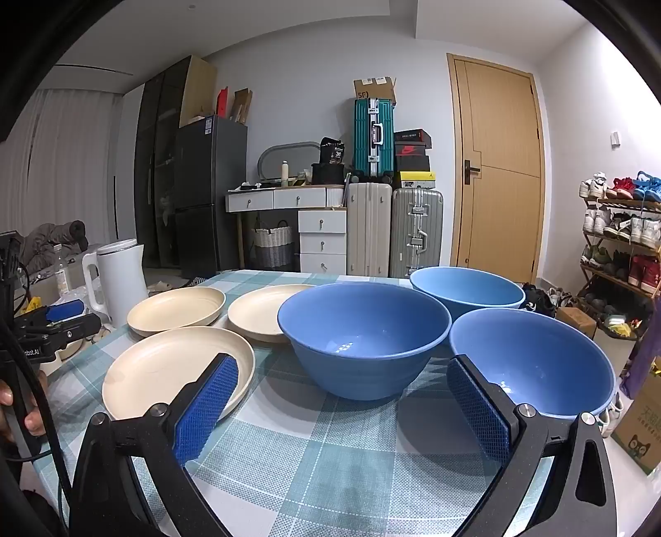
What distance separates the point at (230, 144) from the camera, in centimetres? 212.1cm.
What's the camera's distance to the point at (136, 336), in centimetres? 33.5cm.
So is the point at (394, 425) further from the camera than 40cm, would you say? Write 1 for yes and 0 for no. 0
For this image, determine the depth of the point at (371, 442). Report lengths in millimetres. 202mm.
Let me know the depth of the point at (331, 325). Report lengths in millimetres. 355mm.
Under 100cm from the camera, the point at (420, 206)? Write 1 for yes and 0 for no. 0
